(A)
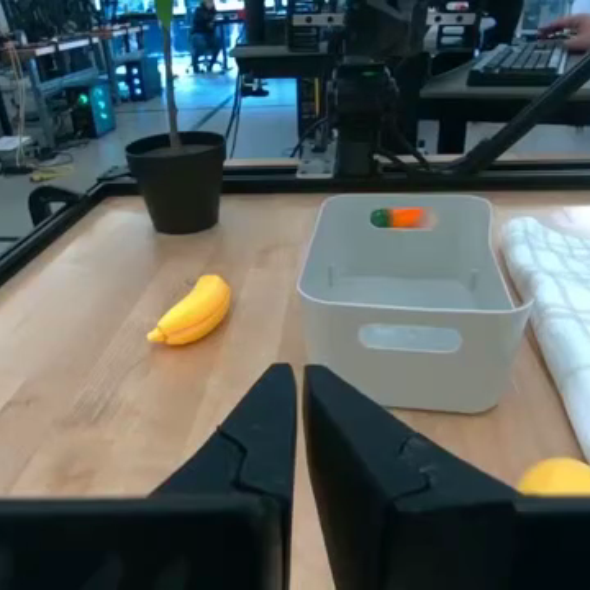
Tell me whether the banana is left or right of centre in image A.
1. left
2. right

1

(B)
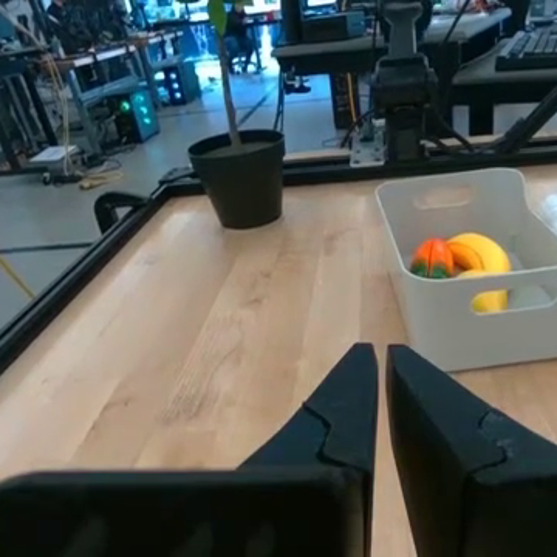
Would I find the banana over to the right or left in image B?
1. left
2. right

2

